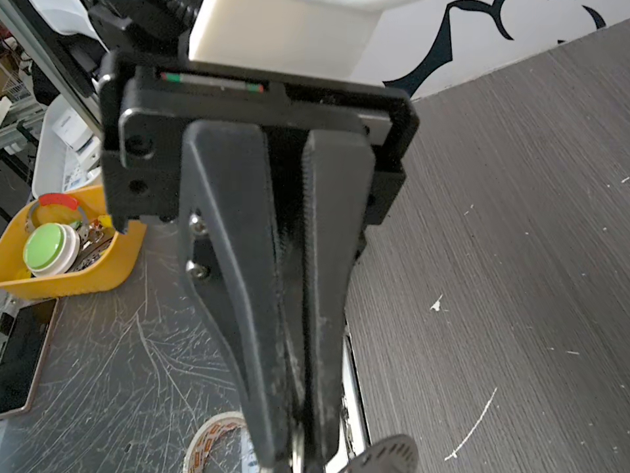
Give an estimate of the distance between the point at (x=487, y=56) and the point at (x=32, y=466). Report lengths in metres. 0.836
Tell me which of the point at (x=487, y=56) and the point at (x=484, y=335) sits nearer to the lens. point at (x=484, y=335)
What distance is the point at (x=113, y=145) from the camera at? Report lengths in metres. 0.129
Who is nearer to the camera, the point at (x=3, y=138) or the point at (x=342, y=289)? point at (x=342, y=289)
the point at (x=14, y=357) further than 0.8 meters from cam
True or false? False
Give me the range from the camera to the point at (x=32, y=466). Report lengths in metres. 0.516
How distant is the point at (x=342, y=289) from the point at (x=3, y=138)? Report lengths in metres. 1.231
